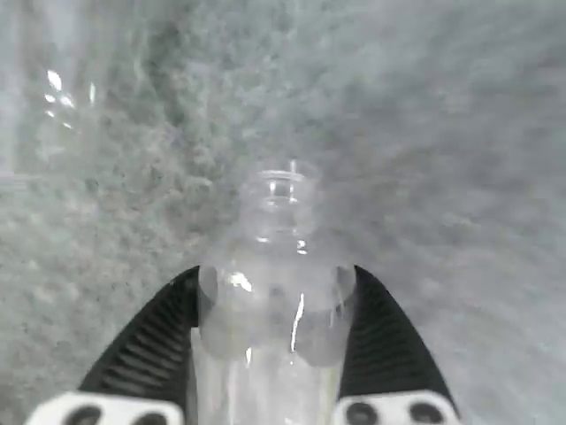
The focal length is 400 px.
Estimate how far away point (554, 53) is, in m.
0.109
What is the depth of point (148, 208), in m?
0.133
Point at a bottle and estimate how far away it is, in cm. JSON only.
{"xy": [278, 278], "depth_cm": 12.6}
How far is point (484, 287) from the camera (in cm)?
14.4
